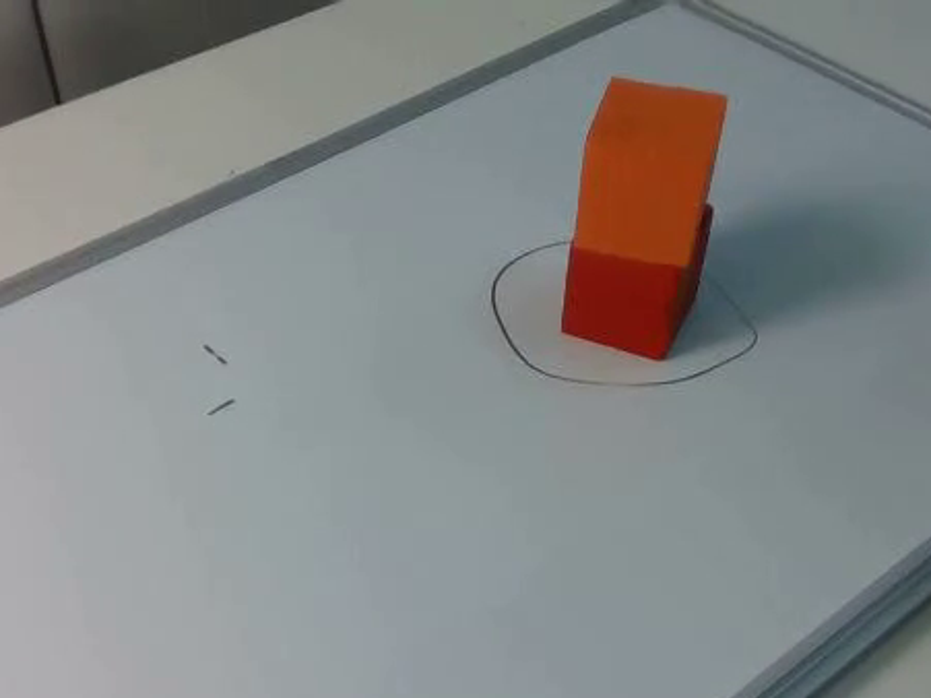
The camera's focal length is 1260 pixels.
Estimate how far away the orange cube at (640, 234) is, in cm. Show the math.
True size ≈ 11.0 cm
Edges: (624, 349), (662, 88)
Size in pixels = √((662 - 624)² + (349 - 88)²) = 264 px
Depth = focal length × true size / size in pixels = 1260 × 11.0 / 264 = 52.5 cm
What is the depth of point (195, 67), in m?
0.752
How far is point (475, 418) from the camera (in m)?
0.544
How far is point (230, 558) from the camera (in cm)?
49.4
